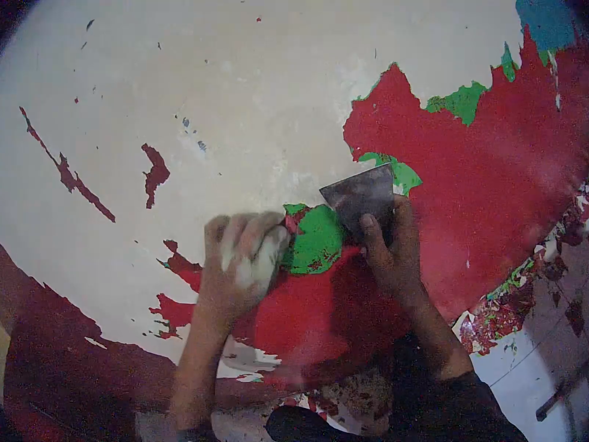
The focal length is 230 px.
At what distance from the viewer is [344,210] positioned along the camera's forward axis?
0.23 m

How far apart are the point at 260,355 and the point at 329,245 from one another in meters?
0.33

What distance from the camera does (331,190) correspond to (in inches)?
8.61

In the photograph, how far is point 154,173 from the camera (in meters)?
0.18

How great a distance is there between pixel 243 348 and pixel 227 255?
30.6 cm

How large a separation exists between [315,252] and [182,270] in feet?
0.55

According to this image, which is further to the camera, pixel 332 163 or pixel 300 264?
pixel 300 264

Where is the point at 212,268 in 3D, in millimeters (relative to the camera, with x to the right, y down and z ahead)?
(-82, 47, 212)

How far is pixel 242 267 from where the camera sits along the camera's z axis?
0.20m

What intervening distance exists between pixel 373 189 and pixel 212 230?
0.530 ft

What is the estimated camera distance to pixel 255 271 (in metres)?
0.20

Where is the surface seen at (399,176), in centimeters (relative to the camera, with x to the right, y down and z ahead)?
(11.8, -5.1, 23.4)

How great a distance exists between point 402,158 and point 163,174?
0.24 metres

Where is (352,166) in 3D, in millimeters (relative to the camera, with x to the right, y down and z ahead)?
(58, -55, 219)

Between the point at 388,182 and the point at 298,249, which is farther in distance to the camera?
the point at 298,249

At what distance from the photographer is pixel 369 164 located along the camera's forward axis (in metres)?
0.22

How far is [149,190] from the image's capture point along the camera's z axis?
18.9 centimetres

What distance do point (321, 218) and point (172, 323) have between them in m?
0.31

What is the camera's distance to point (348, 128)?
7.61 inches

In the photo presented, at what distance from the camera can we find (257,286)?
0.661 ft
